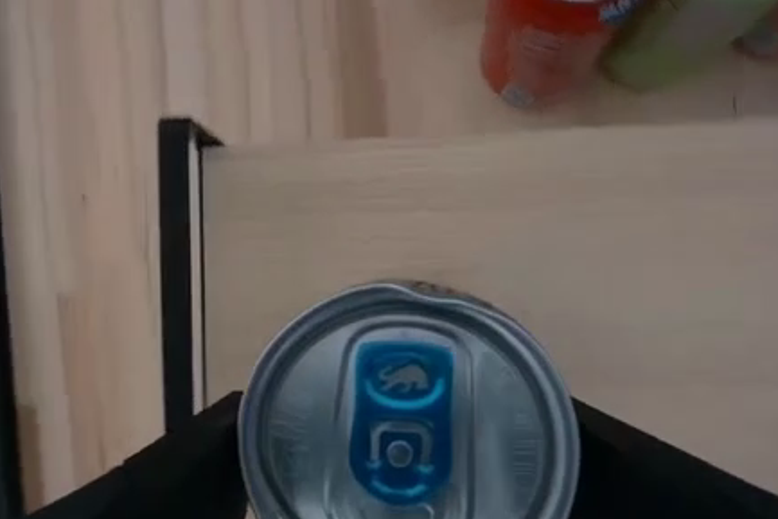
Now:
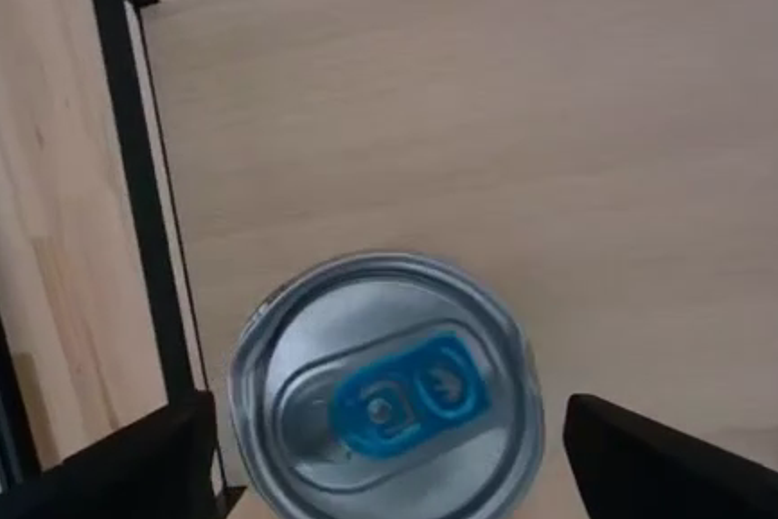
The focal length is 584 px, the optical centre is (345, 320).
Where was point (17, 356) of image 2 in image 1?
[21, 405]
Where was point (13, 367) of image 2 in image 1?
[15, 412]
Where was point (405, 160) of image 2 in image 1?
hidden
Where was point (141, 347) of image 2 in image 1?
[144, 416]
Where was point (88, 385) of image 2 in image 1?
[86, 443]
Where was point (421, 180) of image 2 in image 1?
hidden
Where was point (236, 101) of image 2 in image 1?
[280, 253]
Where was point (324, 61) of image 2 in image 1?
[372, 232]
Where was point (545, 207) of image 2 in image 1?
hidden
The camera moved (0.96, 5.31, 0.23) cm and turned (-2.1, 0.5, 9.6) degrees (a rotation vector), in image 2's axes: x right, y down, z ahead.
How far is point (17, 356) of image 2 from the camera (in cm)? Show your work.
Match in image 1: (21, 405)
Lens distortion: small
With the camera's turn undone = (21, 405) rotated by (2.1, -0.5, -9.6) degrees = (33, 437)
Parallax in y = 437 − 356 = 81 px
Pixels from centre = 437 − 320 = 117 px
Depth = (focal length × move down − pixels from centre × move ahead) ÷ parallax = (584 × 5.31 − 117 × 0.23) ÷ 81 = (3101.04 − 26.91) ÷ 81 = 3074.13 ÷ 81 = 38.0 cm
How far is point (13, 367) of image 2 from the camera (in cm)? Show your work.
Match in image 1: (15, 412)
Lens distortion: small
With the camera's turn undone = (15, 412) rotated by (2.1, -0.5, -9.6) degrees = (29, 445)
Parallax in y = 445 − 367 = 78 px
Pixels from centre = 445 − 320 = 125 px
Depth = (focal length × move down − pixels from centre × move ahead) ÷ parallax = (584 × 5.31 − 125 × 0.23) ÷ 78 = (3101.04 − 28.75) ÷ 78 = 3072.29 ÷ 78 = 39.4 cm
